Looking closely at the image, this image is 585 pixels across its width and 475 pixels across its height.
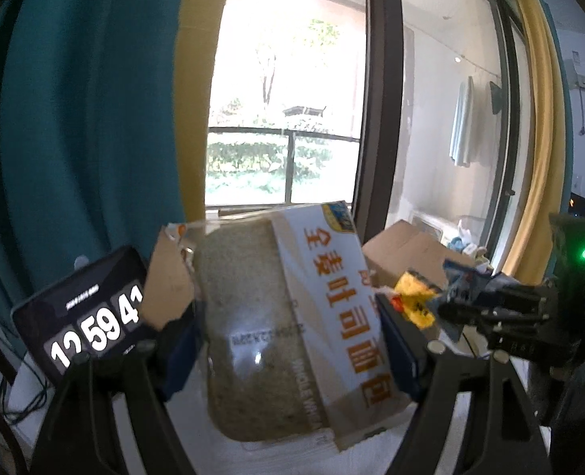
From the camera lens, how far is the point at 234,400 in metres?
0.080

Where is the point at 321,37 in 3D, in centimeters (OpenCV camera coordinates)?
(28.1, -184.0, 171.2)

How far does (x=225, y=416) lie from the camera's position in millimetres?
77

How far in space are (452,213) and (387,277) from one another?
5.755 feet

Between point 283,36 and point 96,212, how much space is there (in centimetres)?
210.3

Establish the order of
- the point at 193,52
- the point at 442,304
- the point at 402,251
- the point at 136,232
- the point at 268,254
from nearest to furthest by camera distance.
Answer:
the point at 268,254, the point at 442,304, the point at 193,52, the point at 136,232, the point at 402,251

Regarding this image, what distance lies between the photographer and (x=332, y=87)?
1.960 metres

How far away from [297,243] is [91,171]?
0.315 metres

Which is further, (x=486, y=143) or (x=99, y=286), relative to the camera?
(x=486, y=143)

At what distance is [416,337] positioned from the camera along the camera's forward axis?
7.9 centimetres

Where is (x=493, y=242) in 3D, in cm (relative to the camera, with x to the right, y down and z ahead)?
(96.7, 2.9, 89.4)

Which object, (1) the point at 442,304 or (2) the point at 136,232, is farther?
(2) the point at 136,232

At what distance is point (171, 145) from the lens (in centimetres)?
27.6

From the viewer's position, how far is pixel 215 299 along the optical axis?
9.6 cm

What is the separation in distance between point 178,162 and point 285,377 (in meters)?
0.306

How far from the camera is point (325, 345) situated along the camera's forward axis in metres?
0.092

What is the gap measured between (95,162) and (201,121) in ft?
0.525

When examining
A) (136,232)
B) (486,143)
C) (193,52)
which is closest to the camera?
(193,52)

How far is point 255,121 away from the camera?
173.6 cm

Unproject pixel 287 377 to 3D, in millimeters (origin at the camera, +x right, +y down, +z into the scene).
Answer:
(-2, 55, 86)

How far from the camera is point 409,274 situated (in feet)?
1.218

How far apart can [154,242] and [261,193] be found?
5.421ft

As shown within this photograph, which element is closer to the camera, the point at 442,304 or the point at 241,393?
the point at 241,393
